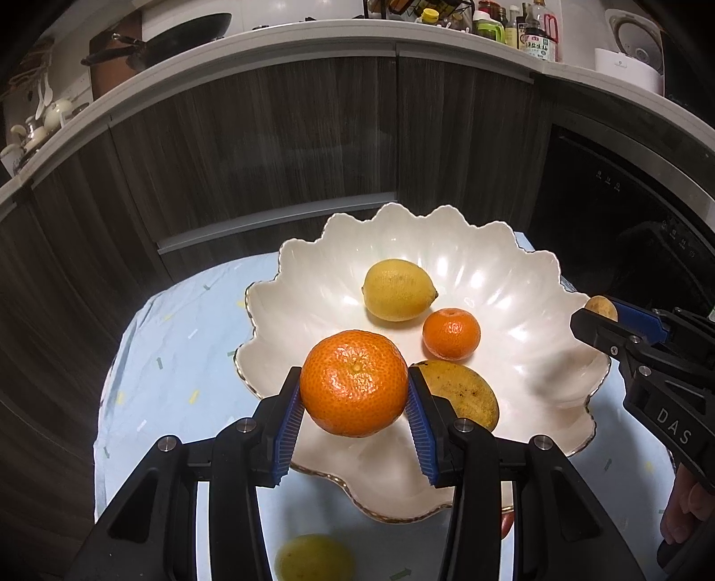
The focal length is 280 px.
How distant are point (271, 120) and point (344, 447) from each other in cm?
52.3

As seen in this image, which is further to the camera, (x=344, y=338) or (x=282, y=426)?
(x=344, y=338)

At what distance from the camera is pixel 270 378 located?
17.1 centimetres

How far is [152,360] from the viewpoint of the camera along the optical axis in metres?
0.231

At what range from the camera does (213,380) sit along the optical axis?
0.722 ft

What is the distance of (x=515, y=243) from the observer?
0.794 feet

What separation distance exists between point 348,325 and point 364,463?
130mm

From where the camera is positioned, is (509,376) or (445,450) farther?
(509,376)

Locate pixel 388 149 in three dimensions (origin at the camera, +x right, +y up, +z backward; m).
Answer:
(0.072, 0.319, -0.500)

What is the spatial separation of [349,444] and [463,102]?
63.2 cm

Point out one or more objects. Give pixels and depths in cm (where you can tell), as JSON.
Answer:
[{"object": "lemon", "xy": [398, 289], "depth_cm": 21.7}, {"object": "yellow-green fruit", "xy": [313, 558]}, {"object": "large orange", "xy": [355, 382], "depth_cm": 9.2}, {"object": "yellow-brown mango", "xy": [464, 395], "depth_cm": 16.2}, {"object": "white scalloped bowl", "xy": [513, 276], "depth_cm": 24.3}, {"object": "brown kiwi-like fruit", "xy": [602, 308]}]

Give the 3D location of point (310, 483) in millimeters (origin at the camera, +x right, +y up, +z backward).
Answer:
(-30, -126, -162)

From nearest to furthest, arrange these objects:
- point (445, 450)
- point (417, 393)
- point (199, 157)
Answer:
point (445, 450)
point (417, 393)
point (199, 157)

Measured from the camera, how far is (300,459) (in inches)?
4.80

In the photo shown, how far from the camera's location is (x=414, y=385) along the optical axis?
98mm

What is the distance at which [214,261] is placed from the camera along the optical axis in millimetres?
597

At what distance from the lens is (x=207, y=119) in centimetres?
37.3

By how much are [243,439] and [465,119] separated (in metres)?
0.654
